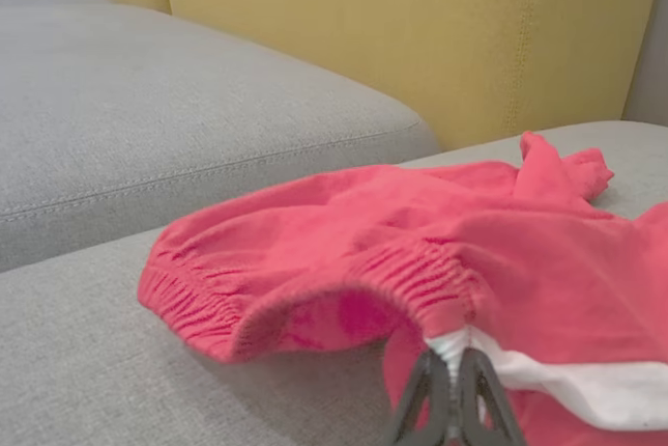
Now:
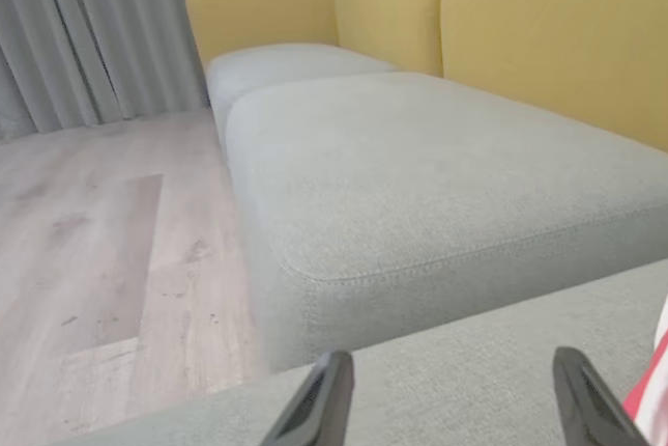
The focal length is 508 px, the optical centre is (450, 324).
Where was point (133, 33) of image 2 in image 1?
out of view
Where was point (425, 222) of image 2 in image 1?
[75, 154]
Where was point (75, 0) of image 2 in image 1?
out of view
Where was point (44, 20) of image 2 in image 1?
out of view
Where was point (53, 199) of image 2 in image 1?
out of view
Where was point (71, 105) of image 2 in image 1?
out of view
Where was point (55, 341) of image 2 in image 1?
out of view
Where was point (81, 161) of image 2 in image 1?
out of view
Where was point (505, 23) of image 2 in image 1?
out of view
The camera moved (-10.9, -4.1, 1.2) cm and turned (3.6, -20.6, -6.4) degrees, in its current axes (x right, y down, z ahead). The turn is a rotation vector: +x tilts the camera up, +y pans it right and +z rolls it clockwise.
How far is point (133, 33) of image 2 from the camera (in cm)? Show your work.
Same point in image 1: out of view, so can't triangulate
Depth by eye ≈ 266.8 cm
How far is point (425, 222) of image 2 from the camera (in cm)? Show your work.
Same point in image 1: (75, 154)
Lens distortion: too large to triangulate
Depth by eye ≈ 50.1 cm
